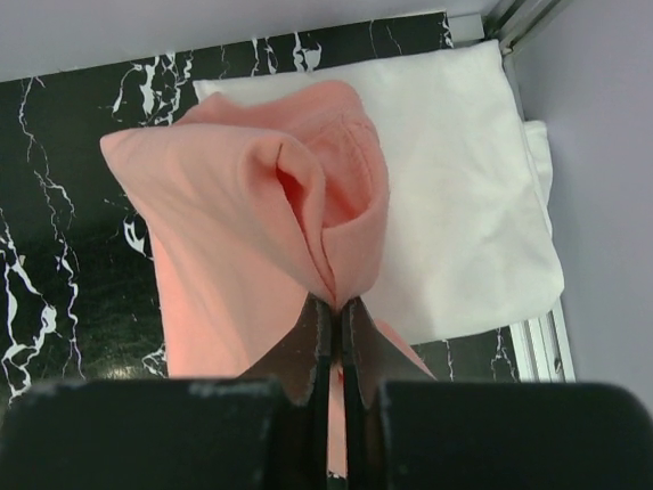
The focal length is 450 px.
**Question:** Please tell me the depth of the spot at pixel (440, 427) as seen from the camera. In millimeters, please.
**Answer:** 32 millimeters

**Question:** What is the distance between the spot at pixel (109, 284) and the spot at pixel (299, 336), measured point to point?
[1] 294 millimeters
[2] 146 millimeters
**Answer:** [1]

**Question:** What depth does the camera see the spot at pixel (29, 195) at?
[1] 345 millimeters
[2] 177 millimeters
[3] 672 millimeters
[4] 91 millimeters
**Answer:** [1]

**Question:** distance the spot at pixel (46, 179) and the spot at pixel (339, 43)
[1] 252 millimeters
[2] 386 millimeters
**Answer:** [1]

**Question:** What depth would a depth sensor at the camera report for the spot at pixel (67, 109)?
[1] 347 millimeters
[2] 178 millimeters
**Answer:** [1]

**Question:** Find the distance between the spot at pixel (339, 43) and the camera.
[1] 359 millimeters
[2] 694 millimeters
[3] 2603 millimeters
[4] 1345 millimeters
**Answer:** [1]

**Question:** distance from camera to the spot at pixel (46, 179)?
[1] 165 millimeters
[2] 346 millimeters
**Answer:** [2]

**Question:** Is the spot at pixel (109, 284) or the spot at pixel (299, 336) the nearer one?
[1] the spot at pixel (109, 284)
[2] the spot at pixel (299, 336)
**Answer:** [2]

